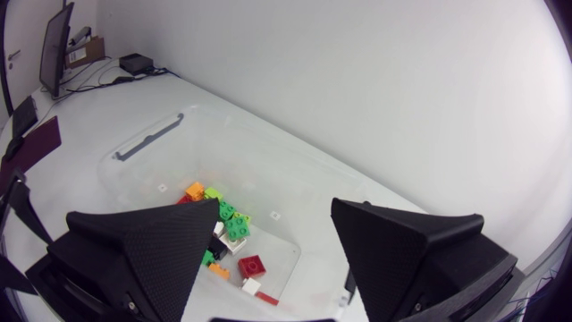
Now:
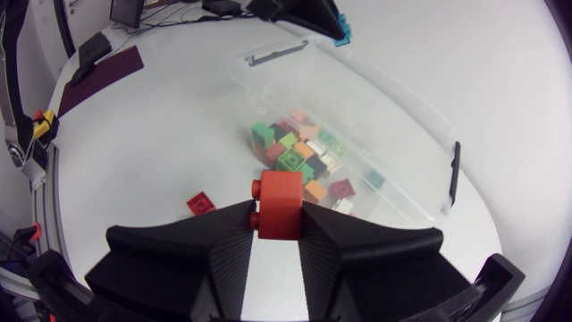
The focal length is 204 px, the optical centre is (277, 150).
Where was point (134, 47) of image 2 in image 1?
[55, 118]
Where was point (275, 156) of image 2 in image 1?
hidden
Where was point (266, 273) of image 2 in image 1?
out of view
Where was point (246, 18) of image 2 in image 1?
[158, 75]
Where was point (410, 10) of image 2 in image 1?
[314, 40]
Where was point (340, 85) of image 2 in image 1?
[229, 153]
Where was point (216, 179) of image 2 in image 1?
hidden
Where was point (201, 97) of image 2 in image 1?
hidden
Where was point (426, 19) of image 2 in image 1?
[332, 46]
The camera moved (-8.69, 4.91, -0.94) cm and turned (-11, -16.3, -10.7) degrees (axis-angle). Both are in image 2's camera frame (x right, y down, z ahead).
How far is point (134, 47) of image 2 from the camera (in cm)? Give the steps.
Same point in image 1: (55, 118)
Lens distortion: too large to triangulate
Estimated depth ~ 56.7 cm
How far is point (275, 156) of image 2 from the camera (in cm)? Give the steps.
Same point in image 1: hidden, so can't triangulate
Estimated depth ~ 30.0 cm
